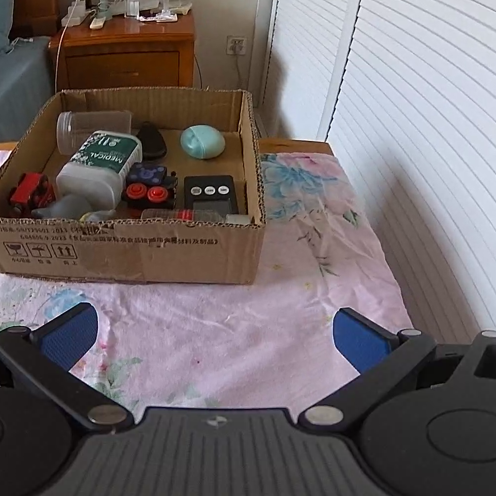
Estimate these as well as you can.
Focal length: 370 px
[request] If this camera image were flipped horizontally twice, which side of the black timer would the red toy car be on: right or left? Answer in JSON.
[reply] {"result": "left"}
[request] To slide the black timer away from the white bottle seen at <98, 171>, which way should I push it, left or right, from the camera's view? Answer in JSON.
[reply] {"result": "right"}
[request] Should a person facing the camera turn left to look at the white bottle seen at <98, 171>? Answer in JSON.
[reply] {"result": "no"}
